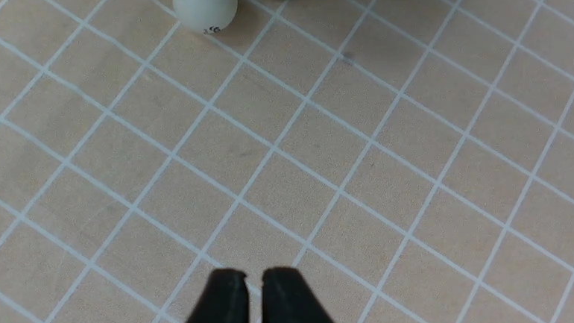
Distance of the spot at [481, 176] from the lens?
A) 16.0cm
B) 9.7cm
C) 43.3cm
D) 26.3cm
Answer: C
Find the distance between the spot at [497, 272] and the camera.
A) 60.2cm
B) 41.5cm
Answer: B
So how far away from us is the spot at [452, 127] in this picture?
A) 43.9cm
B) 87.1cm
Answer: A
Give me the depth of the spot at [188, 233].
A) 54.5cm
B) 76.9cm
C) 38.6cm
Answer: C
The spot at [182, 259] is how far from the camera?
A) 38.2cm
B) 72.1cm
C) 136.3cm
D) 20.2cm
Answer: A
What's the z-distance of the spot at [528, 114] from the camera?
A) 67.9cm
B) 45.3cm
Answer: B
